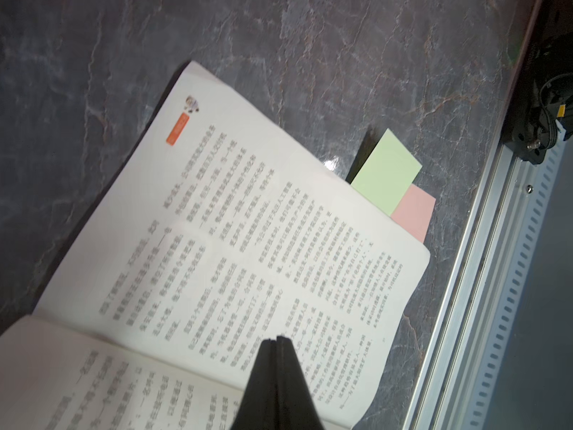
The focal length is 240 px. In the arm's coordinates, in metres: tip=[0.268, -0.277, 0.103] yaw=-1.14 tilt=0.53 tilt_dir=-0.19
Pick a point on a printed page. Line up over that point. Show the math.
Printed page: at (51, 378)
Going straight down, the gripper lands at: (238, 281)
Error right in the picture ≈ -0.102 m
Error up in the picture ≈ -0.029 m
Picture right, in the arm's axes = (cos(yaw), sin(yaw)) = (cos(-1.14), sin(-1.14)) = (0.418, -0.909)
Picture up, in the arm's axes = (-sin(yaw), cos(yaw)) = (0.909, 0.418)
Move = error right * picture right + error up * picture up = -0.102 * (0.418, -0.909) + (-0.029) * (0.909, 0.418) = (-0.069, 0.081) m
New position = tip + move = (0.268, -0.277) + (-0.069, 0.081) = (0.199, -0.196) m
Length of the move = sqrt((-0.069)^2 + 0.081^2) = 0.106 m
Lined up to begin with (within 0.02 m)? 0.106 >= 0.02, so no
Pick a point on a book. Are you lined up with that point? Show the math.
Book: at (230, 248)
Going straight down, the gripper lands at: (238, 281)
Error right in the picture ≈ -0.006 m
Error up in the picture ≈ 0.023 m
Picture right, in the arm's axes = (cos(yaw), sin(yaw)) = (cos(-1.14), sin(-1.14)) = (0.418, -0.909)
Picture up, in the arm's axes = (-sin(yaw), cos(yaw)) = (0.909, 0.418)
Move = error right * picture right + error up * picture up = -0.006 * (0.418, -0.909) + 0.023 * (0.909, 0.418) = (0.018, 0.015) m
New position = tip + move = (0.268, -0.277) + (0.018, 0.015) = (0.286, -0.262) m
Length of the move = sqrt(0.018^2 + 0.015^2) = 0.023 m
Lined up (within 0.02 m)? 0.023 >= 0.02, so no
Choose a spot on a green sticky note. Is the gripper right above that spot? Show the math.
Green sticky note: at (387, 173)
Going straight down, the gripper lands at: (238, 281)
Error right in the picture ≈ 0.132 m
Error up in the picture ≈ 0.077 m
Picture right, in the arm's axes = (cos(yaw), sin(yaw)) = (cos(-1.14), sin(-1.14)) = (0.418, -0.909)
Picture up, in the arm's axes = (-sin(yaw), cos(yaw)) = (0.909, 0.418)
Move = error right * picture right + error up * picture up = 0.132 * (0.418, -0.909) + 0.077 * (0.909, 0.418) = (0.125, -0.088) m
New position = tip + move = (0.268, -0.277) + (0.125, -0.088) = (0.393, -0.365) m
Length of the move = sqrt(0.125^2 + (-0.088)^2) = 0.153 m
Lined up (within 0.02 m)? 0.153 >= 0.02, so no
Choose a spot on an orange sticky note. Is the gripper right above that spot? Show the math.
Orange sticky note: at (411, 215)
Going straight down, the gripper lands at: (238, 281)
Error right in the picture ≈ 0.170 m
Error up in the picture ≈ 0.041 m
Picture right, in the arm's axes = (cos(yaw), sin(yaw)) = (cos(-1.14), sin(-1.14)) = (0.418, -0.909)
Picture up, in the arm's axes = (-sin(yaw), cos(yaw)) = (0.909, 0.418)
Move = error right * picture right + error up * picture up = 0.170 * (0.418, -0.909) + 0.041 * (0.909, 0.418) = (0.108, -0.137) m
New position = tip + move = (0.268, -0.277) + (0.108, -0.137) = (0.376, -0.414) m
Length of the move = sqrt(0.108^2 + (-0.137)^2) = 0.174 m
Lined up (within 0.02 m)? 0.174 >= 0.02, so no
